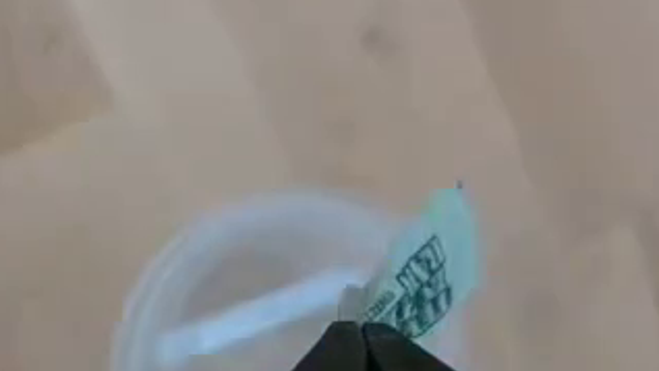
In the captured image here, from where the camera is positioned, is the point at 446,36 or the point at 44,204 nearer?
the point at 44,204

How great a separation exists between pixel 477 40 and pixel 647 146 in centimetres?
8.8

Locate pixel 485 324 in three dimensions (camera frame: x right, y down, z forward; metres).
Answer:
(0.062, 0.056, 0.268)

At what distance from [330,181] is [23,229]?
10.9cm

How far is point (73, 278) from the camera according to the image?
0.737 ft

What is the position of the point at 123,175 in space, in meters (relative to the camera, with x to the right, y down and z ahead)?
(-0.072, -0.003, 0.231)

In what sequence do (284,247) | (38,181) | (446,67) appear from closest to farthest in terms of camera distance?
1. (38,181)
2. (284,247)
3. (446,67)

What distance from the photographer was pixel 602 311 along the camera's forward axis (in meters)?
0.28

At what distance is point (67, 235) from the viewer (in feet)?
0.74

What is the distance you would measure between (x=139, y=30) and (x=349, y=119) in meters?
0.08

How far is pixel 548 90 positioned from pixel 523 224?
0.06 m

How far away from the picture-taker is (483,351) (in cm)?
26.7

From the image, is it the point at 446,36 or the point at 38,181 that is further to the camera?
the point at 446,36

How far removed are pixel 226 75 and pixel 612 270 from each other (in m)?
0.18

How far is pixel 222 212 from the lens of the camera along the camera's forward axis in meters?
0.24

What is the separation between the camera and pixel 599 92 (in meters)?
0.28

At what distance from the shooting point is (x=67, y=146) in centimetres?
22.6

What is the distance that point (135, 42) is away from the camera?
0.766ft

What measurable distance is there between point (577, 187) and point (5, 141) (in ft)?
0.72

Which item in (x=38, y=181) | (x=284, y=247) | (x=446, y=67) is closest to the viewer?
(x=38, y=181)

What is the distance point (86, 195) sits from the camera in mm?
227

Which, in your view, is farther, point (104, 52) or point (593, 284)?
point (593, 284)

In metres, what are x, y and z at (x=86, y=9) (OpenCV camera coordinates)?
(-0.083, -0.060, 0.229)
